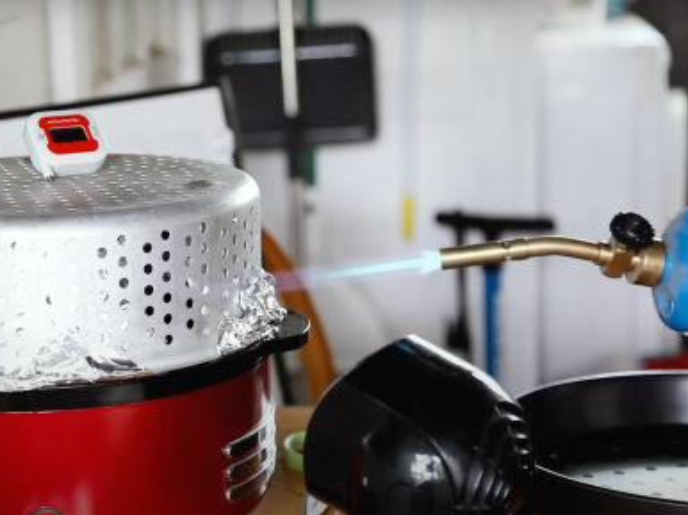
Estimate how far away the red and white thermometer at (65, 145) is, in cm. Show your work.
Edges: (25, 145), (106, 145)
Real size ≈ 6.6 cm
Size in the image = 106 − 25 = 81 px
Focal length ≈ 1060 px
Distance from the camera = focal length × real size / size in the image = 1060 × 6.6 / 81 = 86.4 cm
